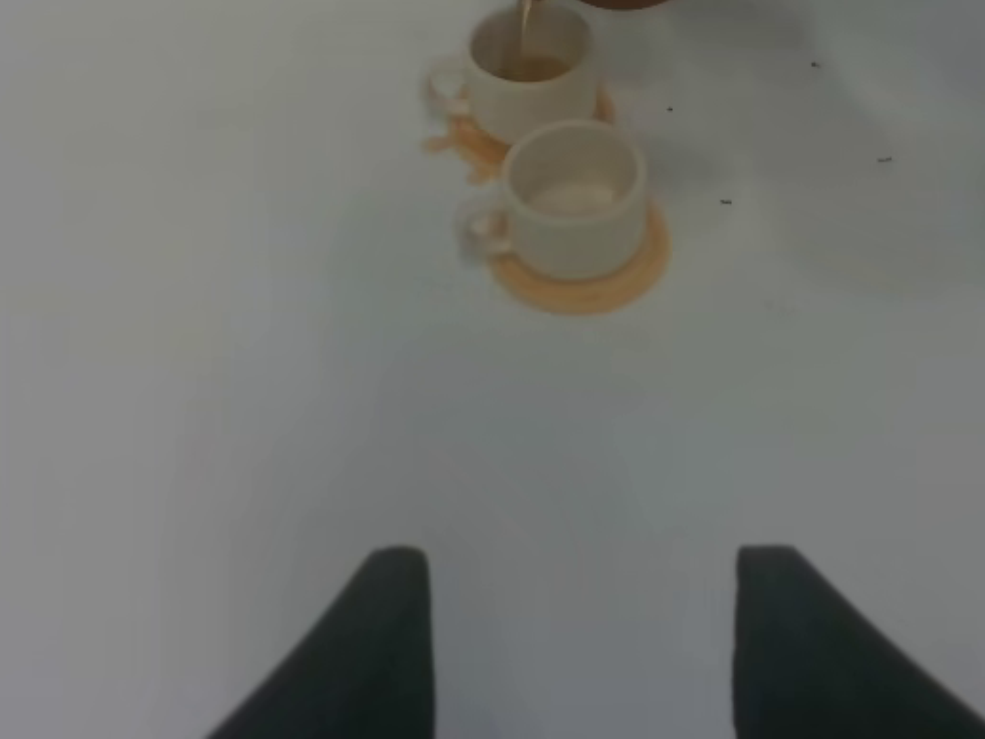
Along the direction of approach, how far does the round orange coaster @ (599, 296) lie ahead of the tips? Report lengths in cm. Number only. 23.3
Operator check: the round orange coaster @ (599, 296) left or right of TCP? right
